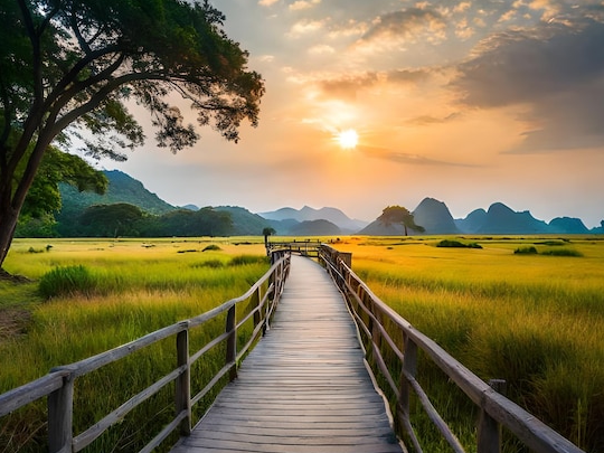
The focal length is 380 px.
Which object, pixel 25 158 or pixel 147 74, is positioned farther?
pixel 25 158

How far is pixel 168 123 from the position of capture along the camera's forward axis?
17.5 meters

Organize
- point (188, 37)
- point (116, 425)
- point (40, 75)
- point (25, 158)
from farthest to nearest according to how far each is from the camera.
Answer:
point (25, 158)
point (40, 75)
point (188, 37)
point (116, 425)

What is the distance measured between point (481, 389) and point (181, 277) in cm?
1595

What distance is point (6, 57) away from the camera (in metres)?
14.6

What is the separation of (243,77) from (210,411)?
42.9 ft

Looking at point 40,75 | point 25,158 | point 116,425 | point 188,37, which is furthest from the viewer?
point 25,158

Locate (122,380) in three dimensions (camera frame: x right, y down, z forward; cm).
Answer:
(-251, 217, 542)

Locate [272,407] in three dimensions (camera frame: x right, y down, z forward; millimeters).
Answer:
(-355, 2198, 4635)

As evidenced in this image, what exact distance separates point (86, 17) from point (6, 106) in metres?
5.79

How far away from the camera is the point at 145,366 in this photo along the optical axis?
5802mm

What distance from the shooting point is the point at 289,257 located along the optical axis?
23.4 meters

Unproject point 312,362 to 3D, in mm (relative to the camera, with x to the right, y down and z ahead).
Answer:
(188, 2339, 6527)

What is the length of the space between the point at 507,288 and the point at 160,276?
46.2ft

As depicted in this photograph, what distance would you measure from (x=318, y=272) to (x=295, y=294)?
26.7 feet

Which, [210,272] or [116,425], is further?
[210,272]

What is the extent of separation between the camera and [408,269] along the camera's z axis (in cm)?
2084

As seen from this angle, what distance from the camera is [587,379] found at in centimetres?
435

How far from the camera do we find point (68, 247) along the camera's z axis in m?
46.1

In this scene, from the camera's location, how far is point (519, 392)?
204 inches

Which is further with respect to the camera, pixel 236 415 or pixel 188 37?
pixel 188 37

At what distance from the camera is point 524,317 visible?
748cm

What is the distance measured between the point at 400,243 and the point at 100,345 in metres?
68.2
